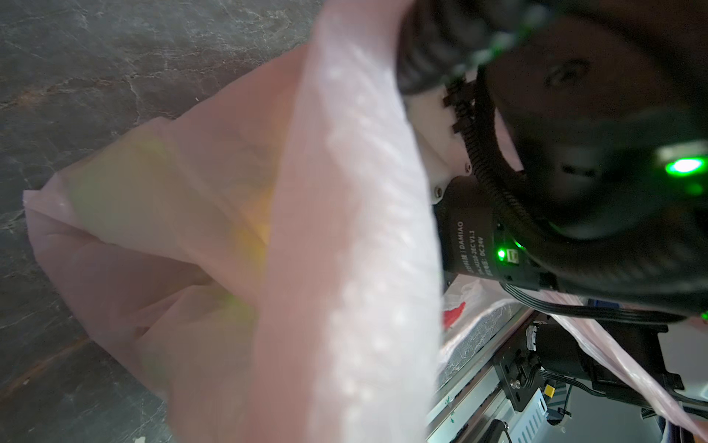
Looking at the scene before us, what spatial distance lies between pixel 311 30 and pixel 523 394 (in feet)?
1.793

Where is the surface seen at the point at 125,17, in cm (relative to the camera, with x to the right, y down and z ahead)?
(-20.9, -17.6, 23.0)

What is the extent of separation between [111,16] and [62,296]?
0.752 ft

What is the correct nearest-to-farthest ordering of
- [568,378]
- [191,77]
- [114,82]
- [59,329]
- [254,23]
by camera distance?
1. [59,329]
2. [114,82]
3. [191,77]
4. [254,23]
5. [568,378]

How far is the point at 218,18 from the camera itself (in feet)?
0.903

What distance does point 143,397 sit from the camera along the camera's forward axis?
173 mm

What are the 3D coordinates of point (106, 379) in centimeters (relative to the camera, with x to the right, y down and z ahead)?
(-16.4, 10.0, 16.7)

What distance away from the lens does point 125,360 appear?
172 mm

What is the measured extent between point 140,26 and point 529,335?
0.580 metres

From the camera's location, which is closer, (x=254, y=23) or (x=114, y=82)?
(x=114, y=82)

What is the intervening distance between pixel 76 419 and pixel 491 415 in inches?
15.75

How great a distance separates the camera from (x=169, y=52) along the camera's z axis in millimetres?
240

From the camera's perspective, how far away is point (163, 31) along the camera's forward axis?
0.243m

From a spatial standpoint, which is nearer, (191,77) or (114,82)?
(114,82)

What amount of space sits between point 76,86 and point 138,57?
0.179 ft

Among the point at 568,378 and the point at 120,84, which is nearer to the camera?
the point at 120,84

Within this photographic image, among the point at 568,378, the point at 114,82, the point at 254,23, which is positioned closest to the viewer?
the point at 114,82

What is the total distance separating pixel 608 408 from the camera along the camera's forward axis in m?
0.444

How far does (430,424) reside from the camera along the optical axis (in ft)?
0.895

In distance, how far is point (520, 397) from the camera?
335 mm

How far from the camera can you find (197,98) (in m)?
0.243

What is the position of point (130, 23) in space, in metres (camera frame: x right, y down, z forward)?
(-0.205, -0.170, 0.230)

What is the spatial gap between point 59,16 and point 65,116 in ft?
0.286
